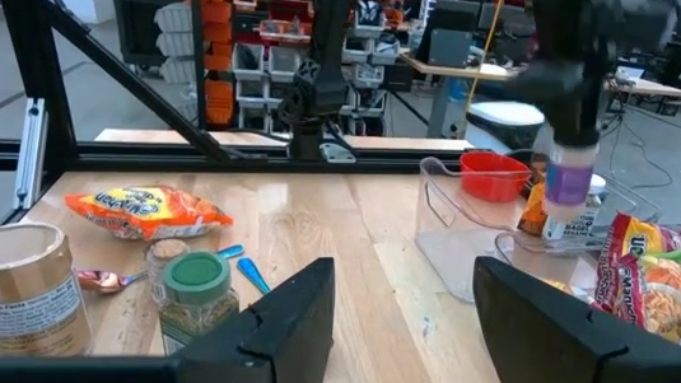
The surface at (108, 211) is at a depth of 46.1 centimetres.
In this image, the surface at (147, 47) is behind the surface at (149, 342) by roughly 322.7 centimetres.
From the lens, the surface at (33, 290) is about 28.4 centimetres away.
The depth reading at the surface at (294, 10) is 237.6 centimetres.
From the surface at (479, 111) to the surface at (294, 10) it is 118.9 centimetres.
